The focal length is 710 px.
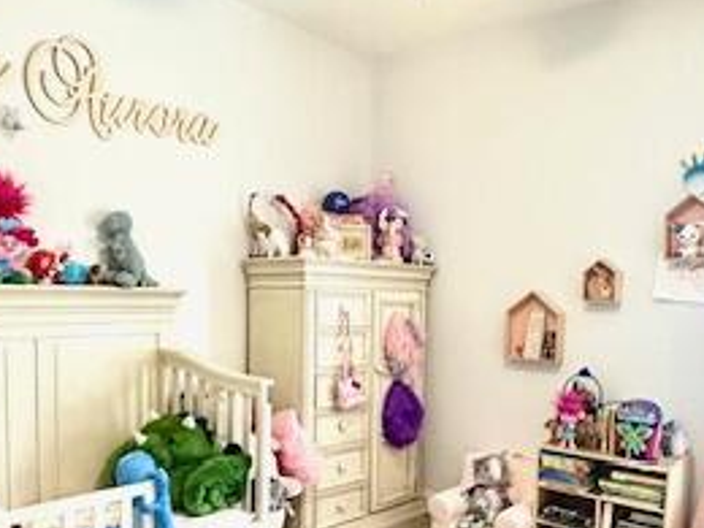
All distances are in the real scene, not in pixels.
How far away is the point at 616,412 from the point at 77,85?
259cm

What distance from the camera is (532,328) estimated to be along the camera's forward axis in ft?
11.2

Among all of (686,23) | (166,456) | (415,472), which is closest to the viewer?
(166,456)

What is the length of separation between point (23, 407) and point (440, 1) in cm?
248

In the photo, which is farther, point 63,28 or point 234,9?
point 234,9

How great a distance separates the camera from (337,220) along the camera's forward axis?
3609mm

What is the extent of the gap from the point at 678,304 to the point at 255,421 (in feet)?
6.02

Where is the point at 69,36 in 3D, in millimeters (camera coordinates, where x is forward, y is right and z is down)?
(2836, -1081, -839)

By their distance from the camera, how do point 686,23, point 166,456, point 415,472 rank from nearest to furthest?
point 166,456, point 686,23, point 415,472

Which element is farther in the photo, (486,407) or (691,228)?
(486,407)

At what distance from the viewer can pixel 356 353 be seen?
3.38m

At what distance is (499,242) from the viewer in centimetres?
358

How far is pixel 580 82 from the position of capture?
3.36 meters

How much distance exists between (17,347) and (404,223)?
6.62 feet

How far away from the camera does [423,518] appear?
12.0 feet

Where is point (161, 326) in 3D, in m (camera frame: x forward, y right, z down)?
(2.99, -0.81, 0.29)

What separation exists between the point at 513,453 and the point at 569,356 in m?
0.55

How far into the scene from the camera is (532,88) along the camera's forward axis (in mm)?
3513

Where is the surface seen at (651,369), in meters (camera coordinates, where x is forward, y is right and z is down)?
(3.06, 1.30, 0.48)

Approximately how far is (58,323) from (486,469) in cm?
204

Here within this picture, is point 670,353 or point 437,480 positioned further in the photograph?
point 437,480

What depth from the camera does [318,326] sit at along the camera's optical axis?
3.20 meters

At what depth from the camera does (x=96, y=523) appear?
209 cm
